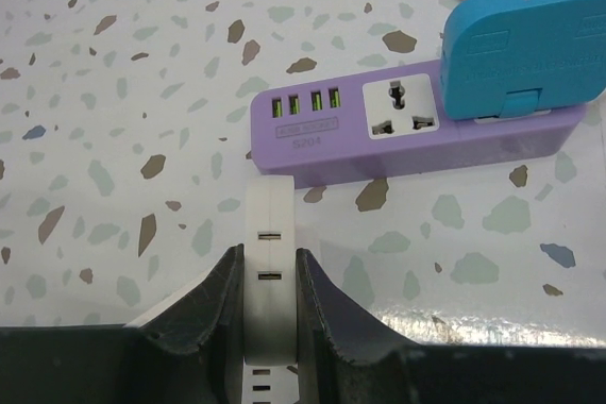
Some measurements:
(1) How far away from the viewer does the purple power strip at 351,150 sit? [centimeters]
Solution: approximately 20.7 cm
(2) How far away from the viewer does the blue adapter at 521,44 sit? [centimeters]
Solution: approximately 15.7 cm
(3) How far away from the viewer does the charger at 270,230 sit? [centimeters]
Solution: approximately 13.6 cm
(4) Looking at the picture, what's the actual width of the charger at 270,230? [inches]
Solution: approximately 0.6 in
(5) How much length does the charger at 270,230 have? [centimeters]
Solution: approximately 6.2 cm
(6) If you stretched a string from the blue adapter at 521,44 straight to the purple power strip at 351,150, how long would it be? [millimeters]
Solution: approximately 82 mm
